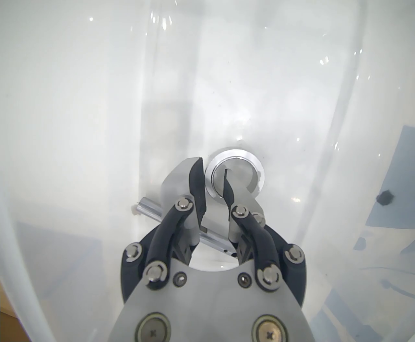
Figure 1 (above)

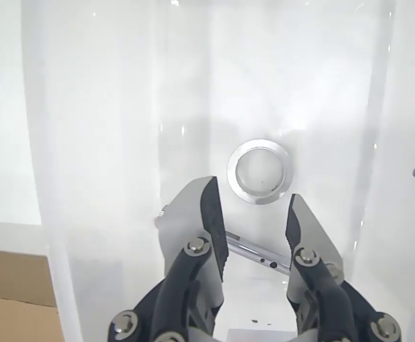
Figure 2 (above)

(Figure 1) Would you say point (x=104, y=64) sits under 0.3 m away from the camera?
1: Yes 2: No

1

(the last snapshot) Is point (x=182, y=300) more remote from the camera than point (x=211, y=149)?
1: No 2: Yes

1

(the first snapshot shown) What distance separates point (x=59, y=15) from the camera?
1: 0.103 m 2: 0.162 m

1

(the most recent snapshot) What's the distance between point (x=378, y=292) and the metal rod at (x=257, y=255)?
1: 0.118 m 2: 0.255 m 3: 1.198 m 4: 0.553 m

1

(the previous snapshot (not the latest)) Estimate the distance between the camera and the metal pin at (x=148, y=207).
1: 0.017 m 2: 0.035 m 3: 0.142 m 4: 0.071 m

3

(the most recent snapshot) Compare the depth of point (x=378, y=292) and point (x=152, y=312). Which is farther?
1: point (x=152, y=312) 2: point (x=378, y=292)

2

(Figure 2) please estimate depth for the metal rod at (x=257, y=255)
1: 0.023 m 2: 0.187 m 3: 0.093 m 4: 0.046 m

2

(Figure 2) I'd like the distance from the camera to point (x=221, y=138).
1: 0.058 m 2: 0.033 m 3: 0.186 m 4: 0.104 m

3

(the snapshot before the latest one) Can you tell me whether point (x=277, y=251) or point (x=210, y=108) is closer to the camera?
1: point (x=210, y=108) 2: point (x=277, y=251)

2

